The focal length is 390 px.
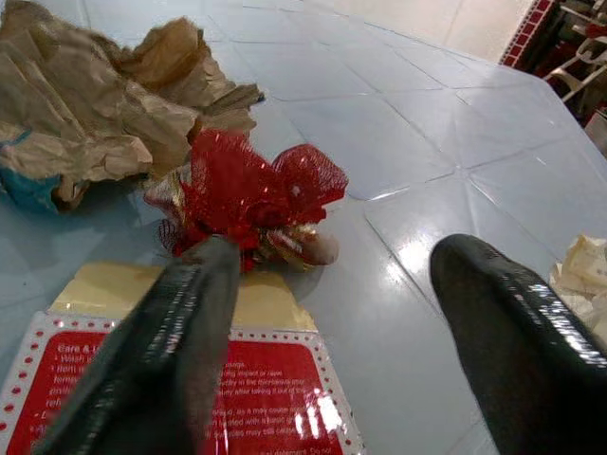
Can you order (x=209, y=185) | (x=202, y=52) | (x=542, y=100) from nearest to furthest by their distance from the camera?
(x=209, y=185) < (x=202, y=52) < (x=542, y=100)

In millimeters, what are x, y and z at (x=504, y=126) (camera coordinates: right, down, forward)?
(202, -99, 383)

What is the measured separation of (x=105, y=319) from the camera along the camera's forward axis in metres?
0.116

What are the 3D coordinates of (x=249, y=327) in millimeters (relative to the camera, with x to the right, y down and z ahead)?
(-18, 35, 131)

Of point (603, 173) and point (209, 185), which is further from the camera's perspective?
point (603, 173)

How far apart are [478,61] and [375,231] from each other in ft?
1.624

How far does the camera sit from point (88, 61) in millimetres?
186

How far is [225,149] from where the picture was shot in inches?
5.66

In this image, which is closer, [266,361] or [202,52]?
[266,361]

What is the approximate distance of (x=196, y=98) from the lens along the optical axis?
0.213 meters

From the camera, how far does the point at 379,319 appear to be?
6.27 inches

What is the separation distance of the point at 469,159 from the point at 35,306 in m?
0.288

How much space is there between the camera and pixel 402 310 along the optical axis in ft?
0.545

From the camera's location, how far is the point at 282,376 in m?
0.121

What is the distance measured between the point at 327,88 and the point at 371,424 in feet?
0.888

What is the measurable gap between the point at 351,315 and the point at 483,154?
22.6 cm

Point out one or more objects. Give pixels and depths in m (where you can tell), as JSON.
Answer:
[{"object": "red printed card", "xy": [250, 389], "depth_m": 0.116}, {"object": "red mesh bow", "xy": [250, 193]}]

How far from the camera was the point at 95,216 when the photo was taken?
0.500ft
